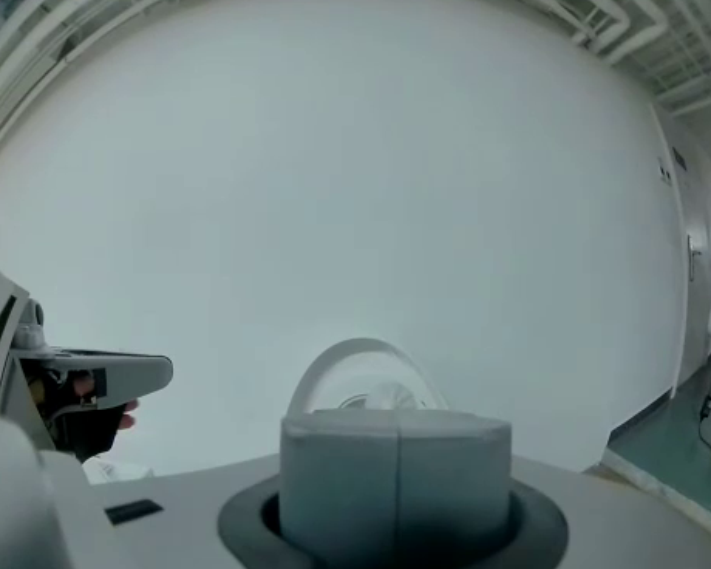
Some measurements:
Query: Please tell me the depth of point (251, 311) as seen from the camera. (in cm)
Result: about 55.5 cm
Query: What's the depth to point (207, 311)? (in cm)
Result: about 55.4 cm
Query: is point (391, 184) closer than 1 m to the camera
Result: yes
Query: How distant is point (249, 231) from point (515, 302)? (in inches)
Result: about 28.7 in
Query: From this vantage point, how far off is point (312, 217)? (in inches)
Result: about 22.5 in
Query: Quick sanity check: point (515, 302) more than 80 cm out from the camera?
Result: no
